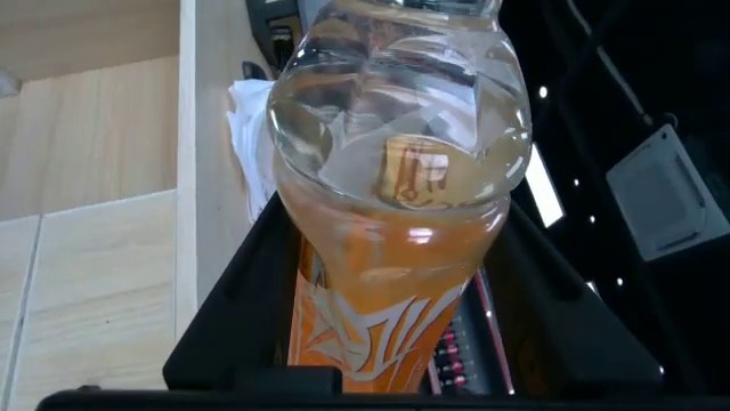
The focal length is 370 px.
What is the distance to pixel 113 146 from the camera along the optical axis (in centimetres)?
106.3

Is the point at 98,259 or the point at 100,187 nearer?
the point at 98,259

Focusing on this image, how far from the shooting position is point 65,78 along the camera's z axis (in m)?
1.17

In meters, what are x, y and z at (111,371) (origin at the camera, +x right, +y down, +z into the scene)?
(-0.165, 0.109, 0.244)

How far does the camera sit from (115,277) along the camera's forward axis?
272mm

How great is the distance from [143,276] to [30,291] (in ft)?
0.29

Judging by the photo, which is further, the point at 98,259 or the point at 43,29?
the point at 43,29

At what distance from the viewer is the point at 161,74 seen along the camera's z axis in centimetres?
116.7

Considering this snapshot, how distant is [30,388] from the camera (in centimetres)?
24.7

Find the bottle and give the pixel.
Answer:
(394, 228)

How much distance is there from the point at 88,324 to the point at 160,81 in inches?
43.39

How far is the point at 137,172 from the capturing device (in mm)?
1020

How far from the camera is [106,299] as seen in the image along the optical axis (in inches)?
10.45

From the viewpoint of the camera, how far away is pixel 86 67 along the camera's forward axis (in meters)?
1.16

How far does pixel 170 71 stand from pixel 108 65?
0.604 feet

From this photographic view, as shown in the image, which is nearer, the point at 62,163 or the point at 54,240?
the point at 54,240

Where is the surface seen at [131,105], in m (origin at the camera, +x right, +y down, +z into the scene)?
(-0.697, -0.304, 1.121)

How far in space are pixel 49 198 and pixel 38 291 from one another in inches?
37.69
